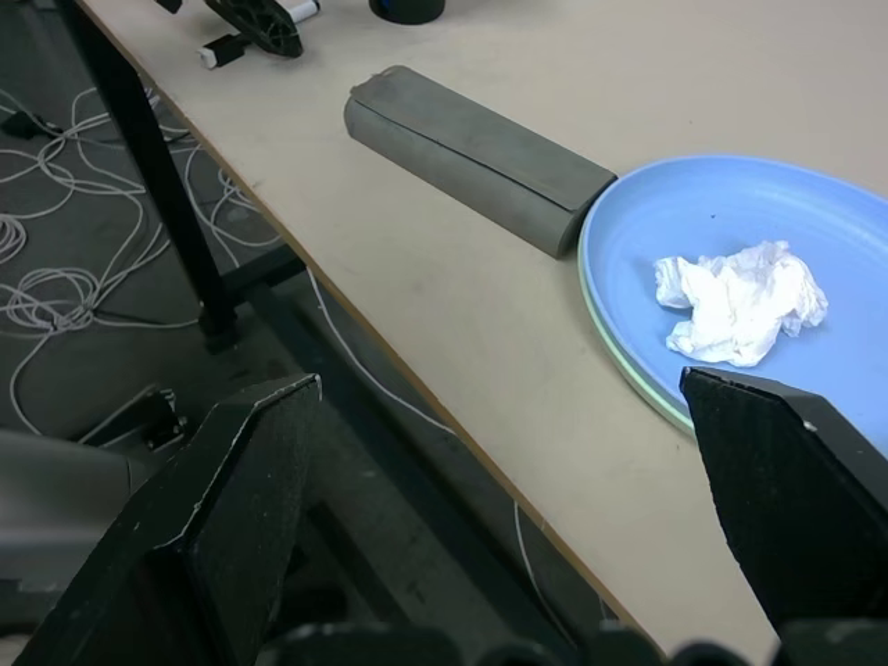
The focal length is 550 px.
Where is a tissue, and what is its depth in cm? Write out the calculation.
Location: (740, 301)
Edge pixels: (691, 314), (823, 293)
Apparent size = √((823 − 691)² + (314 − 293)²) = 134 px
Actual size ≈ 5.8 cm
Distance from the camera = focal length × actual size ÷ apparent size = 550 × 5.8 ÷ 134 = 23.8 cm
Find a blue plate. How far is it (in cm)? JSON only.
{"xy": [720, 208], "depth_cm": 28.6}
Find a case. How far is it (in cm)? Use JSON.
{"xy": [473, 156], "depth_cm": 28.1}
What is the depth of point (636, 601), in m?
0.19
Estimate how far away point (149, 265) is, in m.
1.09
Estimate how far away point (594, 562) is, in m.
0.20
